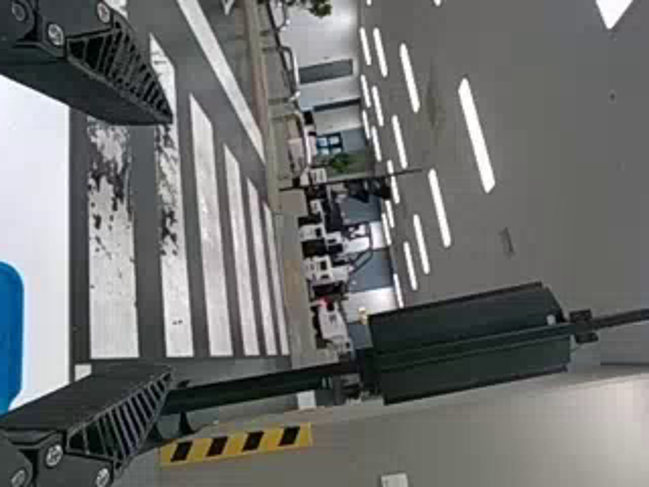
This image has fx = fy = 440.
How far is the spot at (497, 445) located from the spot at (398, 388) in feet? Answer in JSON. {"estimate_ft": 2.6}
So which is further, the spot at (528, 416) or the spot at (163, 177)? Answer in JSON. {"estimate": "spot at (163, 177)"}
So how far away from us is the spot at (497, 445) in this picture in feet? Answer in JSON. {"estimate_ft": 6.7}
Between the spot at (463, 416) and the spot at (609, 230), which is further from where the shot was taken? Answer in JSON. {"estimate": "spot at (609, 230)"}
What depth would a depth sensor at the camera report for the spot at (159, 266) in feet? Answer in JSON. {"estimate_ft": 8.6}
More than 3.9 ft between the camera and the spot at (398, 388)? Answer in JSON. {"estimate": true}
